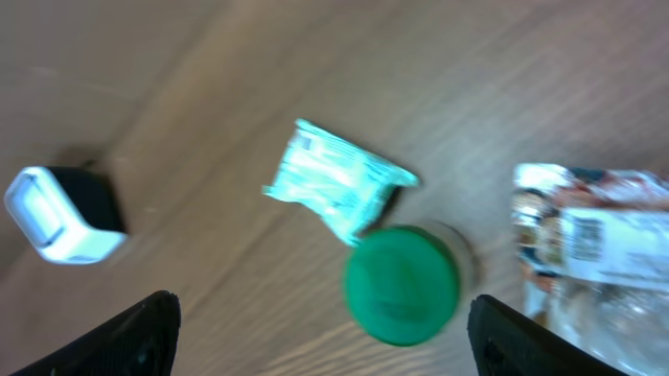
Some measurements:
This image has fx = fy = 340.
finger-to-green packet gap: 18.8 cm
